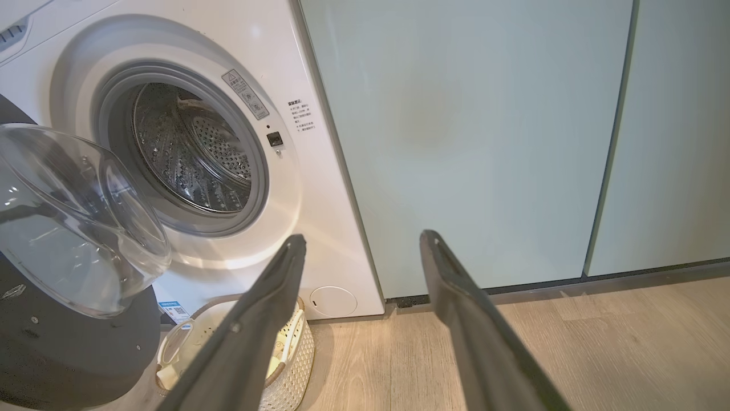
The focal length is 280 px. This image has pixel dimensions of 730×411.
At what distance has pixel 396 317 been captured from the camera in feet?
2.235

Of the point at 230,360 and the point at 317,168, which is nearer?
the point at 230,360

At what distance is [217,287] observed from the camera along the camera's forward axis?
662mm

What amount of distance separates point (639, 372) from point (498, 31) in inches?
24.35

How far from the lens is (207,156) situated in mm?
812

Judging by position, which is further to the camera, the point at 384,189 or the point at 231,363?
the point at 384,189

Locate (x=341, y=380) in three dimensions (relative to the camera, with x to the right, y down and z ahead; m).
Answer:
(-0.048, 0.364, 0.576)

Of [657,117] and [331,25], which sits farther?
[657,117]

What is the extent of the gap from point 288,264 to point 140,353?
463 mm

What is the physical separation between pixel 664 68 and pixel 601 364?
50.2 centimetres

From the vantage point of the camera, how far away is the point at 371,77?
0.393m

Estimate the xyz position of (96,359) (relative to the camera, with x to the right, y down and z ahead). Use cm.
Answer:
(-31.6, 18.2, 31.2)

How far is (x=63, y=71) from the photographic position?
0.408 metres

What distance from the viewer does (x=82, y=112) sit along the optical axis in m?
0.460

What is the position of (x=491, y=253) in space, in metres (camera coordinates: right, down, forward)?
(0.249, 0.094, 0.547)

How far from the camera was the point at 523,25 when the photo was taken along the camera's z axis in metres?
0.350

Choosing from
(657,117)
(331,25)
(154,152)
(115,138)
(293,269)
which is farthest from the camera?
(154,152)

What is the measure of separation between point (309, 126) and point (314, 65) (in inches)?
3.39

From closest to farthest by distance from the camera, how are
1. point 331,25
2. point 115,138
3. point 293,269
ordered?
point 293,269 → point 331,25 → point 115,138

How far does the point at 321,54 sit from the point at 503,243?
0.455 metres

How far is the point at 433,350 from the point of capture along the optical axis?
1.949 ft

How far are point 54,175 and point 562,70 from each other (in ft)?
2.563

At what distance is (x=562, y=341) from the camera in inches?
21.68
